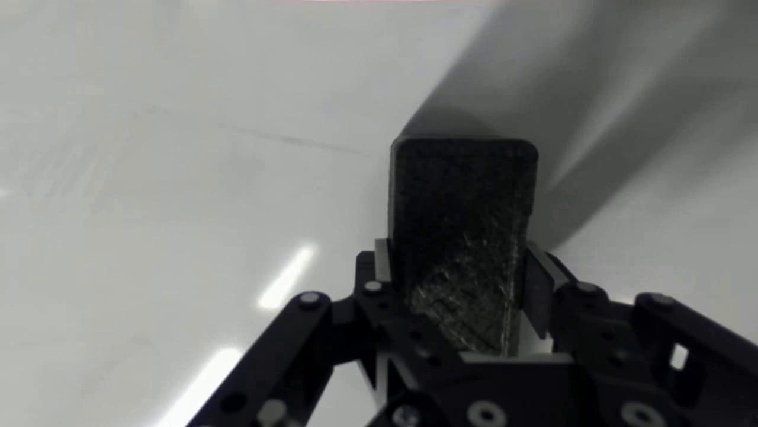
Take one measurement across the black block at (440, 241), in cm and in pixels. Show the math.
Actual size ≈ 4.9 cm
Edge pixels: (388, 237), (524, 248)
Apparent size = sqrt((524 - 388)^2 + (248 - 237)^2) = 136 px
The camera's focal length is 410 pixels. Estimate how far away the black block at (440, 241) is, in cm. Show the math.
Distance = focal length * actual size / apparent size = 410 * 4.9 / 136 = 14.8 cm
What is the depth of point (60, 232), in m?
0.175
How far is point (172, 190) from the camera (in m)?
0.170
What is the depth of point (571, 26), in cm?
15.3
